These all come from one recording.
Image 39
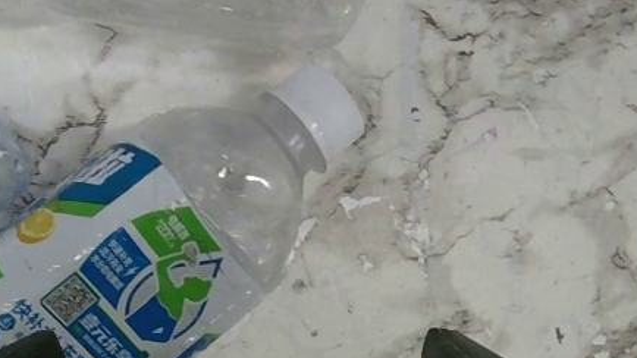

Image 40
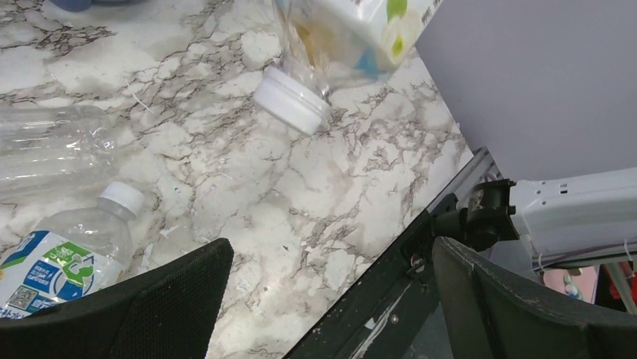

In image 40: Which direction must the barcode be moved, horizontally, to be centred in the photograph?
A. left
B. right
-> B
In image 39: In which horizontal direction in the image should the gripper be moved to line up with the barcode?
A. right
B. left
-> B
